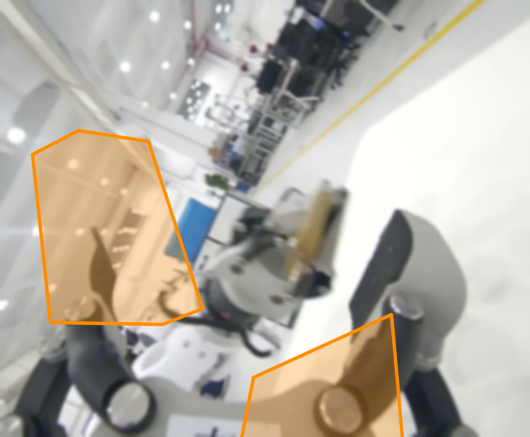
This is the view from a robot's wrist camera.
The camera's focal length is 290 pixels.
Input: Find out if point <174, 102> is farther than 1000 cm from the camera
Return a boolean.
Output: False
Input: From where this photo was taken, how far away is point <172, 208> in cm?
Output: 642
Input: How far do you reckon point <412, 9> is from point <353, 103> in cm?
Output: 96
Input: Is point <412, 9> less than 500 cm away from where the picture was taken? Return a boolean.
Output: True
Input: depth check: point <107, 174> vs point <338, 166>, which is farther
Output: point <107, 174>
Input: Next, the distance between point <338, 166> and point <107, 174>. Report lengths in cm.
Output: 525
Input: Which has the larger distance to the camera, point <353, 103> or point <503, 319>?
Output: point <353, 103>
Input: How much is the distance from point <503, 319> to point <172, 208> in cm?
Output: 660
